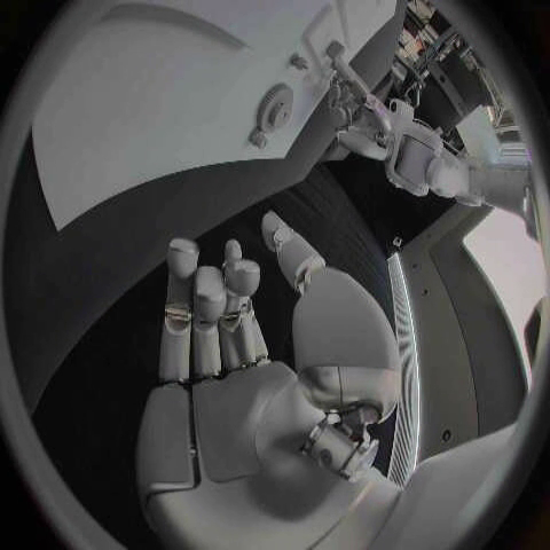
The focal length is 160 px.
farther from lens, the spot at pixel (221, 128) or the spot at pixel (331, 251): spot at pixel (331, 251)
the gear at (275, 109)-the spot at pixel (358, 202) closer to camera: gear at (275, 109)
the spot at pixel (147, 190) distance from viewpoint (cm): 12
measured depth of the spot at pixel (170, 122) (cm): 8
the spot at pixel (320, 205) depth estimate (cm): 172
